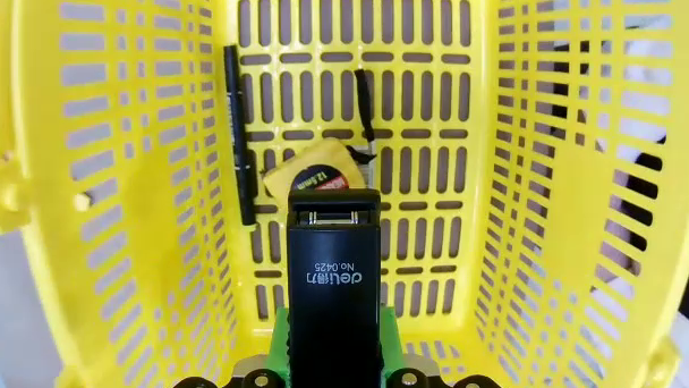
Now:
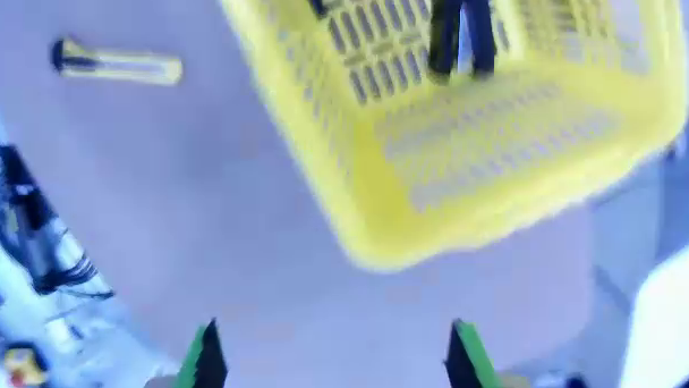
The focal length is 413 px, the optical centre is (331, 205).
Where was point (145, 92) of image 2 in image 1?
hidden
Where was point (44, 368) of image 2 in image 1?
out of view
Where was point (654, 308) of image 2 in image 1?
out of view
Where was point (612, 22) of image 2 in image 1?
[560, 384]
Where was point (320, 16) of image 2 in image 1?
[246, 221]
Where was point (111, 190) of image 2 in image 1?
[5, 273]
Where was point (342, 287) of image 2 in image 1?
out of view
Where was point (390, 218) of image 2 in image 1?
out of view
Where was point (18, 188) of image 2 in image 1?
out of view
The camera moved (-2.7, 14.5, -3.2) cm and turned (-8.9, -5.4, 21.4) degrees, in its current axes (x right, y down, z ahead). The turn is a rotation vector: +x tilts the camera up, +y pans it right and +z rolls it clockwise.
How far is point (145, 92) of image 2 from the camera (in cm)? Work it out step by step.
Match in image 1: hidden, so can't triangulate
Depth ≈ 35.9 cm
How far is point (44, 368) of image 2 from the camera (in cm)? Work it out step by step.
Match in image 1: out of view, so can't triangulate
Depth ≈ 71.3 cm
